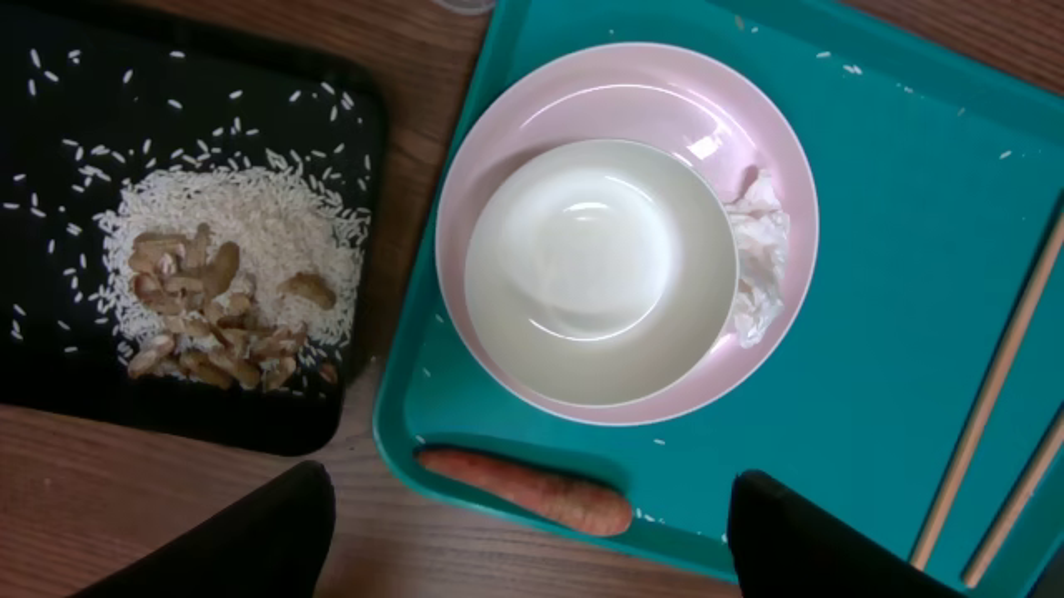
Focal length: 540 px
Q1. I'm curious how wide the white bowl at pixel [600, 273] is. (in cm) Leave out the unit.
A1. 12.6

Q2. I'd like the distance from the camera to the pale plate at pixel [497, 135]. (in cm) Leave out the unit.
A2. 25.2

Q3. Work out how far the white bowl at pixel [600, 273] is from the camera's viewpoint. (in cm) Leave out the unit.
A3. 28.0

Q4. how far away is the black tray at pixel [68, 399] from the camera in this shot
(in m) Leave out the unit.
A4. 0.278

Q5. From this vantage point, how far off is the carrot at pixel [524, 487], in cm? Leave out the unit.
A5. 29.5

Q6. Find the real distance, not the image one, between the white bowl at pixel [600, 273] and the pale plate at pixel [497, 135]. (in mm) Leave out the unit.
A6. 86

